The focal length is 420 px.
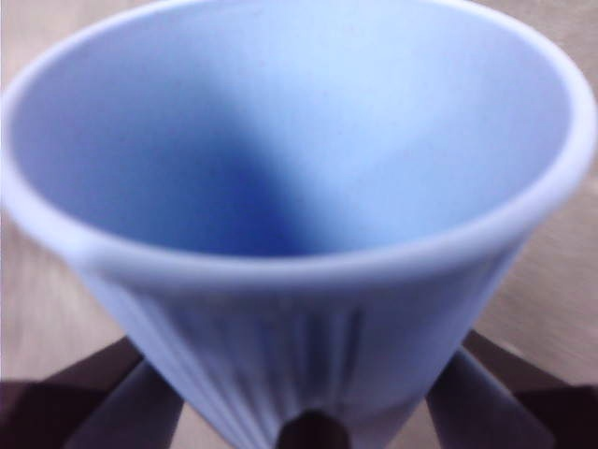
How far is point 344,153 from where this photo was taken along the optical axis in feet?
0.371

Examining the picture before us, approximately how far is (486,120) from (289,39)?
1.90 inches

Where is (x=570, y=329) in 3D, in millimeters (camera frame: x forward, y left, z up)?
(219, -136, -55)

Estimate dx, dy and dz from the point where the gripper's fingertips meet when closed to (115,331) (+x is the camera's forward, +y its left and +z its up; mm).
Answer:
(100, 105, -34)

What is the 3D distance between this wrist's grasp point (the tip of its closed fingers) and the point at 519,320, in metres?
0.146

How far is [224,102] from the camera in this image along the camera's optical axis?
0.338 feet

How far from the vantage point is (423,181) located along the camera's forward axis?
102 millimetres

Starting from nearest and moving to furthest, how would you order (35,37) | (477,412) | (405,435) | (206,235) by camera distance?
1. (477,412)
2. (206,235)
3. (405,435)
4. (35,37)

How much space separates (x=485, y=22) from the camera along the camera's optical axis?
8.0 cm

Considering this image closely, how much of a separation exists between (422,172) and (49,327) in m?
0.230

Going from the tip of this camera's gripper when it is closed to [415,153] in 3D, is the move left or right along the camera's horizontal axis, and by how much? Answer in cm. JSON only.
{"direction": "right", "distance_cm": 2.6}

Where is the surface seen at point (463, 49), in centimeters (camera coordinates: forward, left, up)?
(8.5, -3.2, 3.5)

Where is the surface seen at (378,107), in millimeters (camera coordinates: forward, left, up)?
(103, -18, 28)

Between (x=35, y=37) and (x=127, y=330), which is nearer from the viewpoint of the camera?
(x=127, y=330)

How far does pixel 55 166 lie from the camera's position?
72 mm

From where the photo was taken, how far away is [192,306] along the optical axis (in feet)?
0.164

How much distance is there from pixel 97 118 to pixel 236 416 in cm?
6.3

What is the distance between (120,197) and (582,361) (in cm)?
22.6

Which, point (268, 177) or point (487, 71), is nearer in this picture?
point (487, 71)

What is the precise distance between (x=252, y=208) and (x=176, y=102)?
0.038 meters

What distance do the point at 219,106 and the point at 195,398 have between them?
0.216ft

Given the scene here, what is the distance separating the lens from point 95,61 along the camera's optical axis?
81mm

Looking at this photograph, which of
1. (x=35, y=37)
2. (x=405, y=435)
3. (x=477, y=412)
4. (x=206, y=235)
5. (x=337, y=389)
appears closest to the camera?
(x=337, y=389)

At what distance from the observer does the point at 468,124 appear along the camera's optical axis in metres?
0.088

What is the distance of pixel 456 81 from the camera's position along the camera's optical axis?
88 mm

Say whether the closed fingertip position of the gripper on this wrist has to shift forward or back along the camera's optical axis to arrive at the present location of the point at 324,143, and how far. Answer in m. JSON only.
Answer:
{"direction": "back", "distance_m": 0.021}

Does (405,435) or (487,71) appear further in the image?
(405,435)
